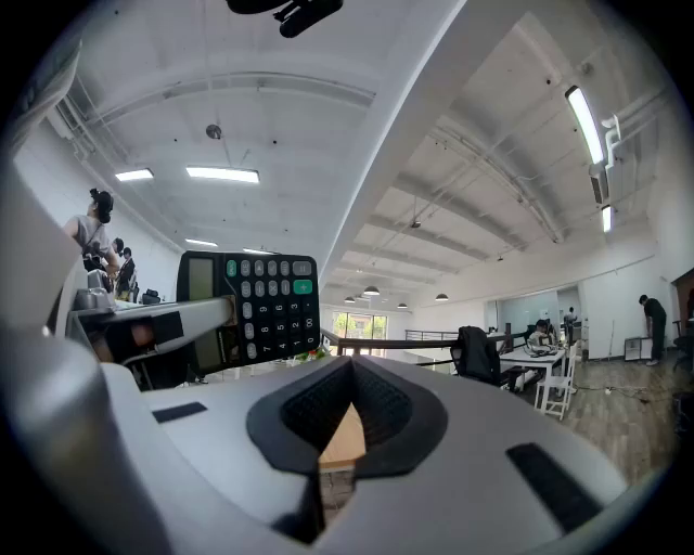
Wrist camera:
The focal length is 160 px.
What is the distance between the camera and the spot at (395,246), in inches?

approximately 206.0 inches

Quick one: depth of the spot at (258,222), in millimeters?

approximately 4456 millimeters

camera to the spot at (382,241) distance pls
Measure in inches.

approximately 197.4 inches

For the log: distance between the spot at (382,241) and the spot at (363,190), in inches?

approximately 155.4 inches

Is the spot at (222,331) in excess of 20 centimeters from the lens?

nope

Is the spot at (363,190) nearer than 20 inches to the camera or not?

nope

